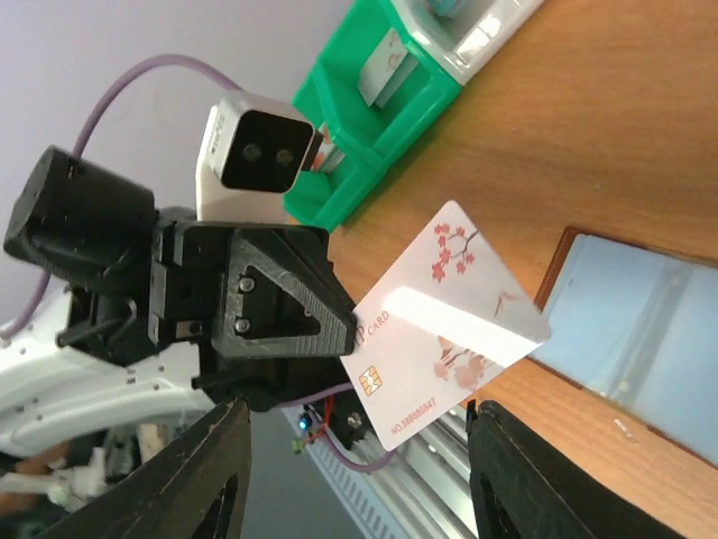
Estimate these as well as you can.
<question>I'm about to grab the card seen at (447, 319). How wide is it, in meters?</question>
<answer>Looks like 0.053 meters.</answer>
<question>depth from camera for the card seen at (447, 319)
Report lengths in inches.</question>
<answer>Maybe 5.7 inches.</answer>
